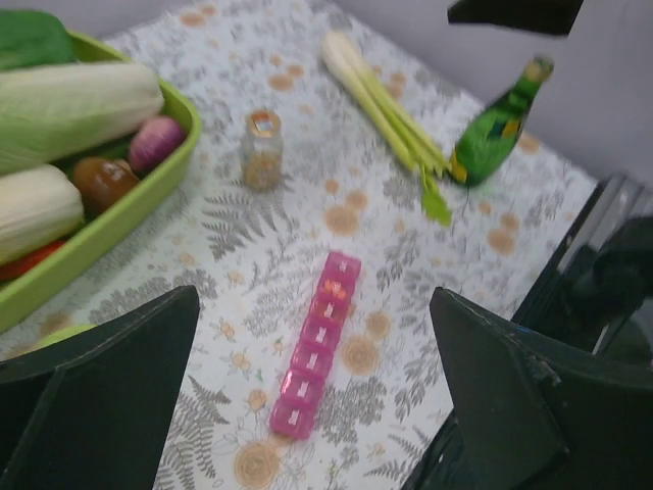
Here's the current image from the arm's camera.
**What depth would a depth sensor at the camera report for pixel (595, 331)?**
Approx. 48.7 cm

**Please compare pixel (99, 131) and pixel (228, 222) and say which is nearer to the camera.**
Pixel (99, 131)

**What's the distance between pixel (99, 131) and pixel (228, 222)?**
Approx. 16.5 cm

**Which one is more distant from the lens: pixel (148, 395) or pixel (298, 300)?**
Pixel (298, 300)

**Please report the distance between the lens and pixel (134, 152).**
Approx. 44.3 cm

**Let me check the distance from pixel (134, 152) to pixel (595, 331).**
Approx. 58.7 cm

